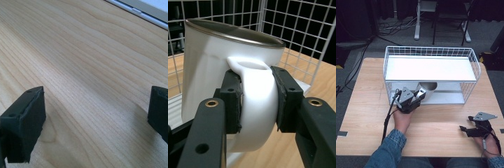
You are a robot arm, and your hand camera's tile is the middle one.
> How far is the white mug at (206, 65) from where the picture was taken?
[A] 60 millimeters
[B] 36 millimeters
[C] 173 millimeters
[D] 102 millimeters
D
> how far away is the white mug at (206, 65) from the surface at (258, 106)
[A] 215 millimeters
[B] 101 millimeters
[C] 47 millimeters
C
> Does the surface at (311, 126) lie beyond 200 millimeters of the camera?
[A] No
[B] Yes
A
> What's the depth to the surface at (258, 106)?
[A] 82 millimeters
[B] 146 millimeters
A
